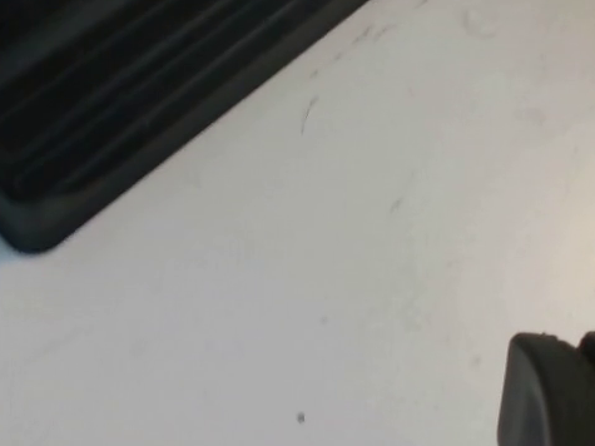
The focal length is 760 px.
Depth estimate for the spot at pixel (514, 118), please. Report lengths in centimetres.
=> 41.9 cm.
How far into the scene is the spot at pixel (417, 301), counting from the camera (centimetres)?
=> 37.2 cm.
Any idea how far the spot at pixel (383, 313) is from the spot at pixel (95, 392) (centimetres)?
=> 14.3 cm.
how far is the spot at pixel (417, 301) from the spot at pixel (467, 94) in real life
Report lengths in centimetres.
=> 12.8 cm.
The spot at pixel (571, 179) is how far from the spot at pixel (485, 198) (centimetres)?
=> 4.7 cm.
farther from camera: the spot at pixel (95, 392) or the spot at pixel (467, 94)?
=> The spot at pixel (467, 94).
How far off is the spot at pixel (571, 179) from whoever took this picture (centimetres)?
=> 40.1 cm.
Please tell me the depth of the spot at pixel (485, 198) as seen from the camera. Report lengths in centimetres.
=> 39.7 cm.
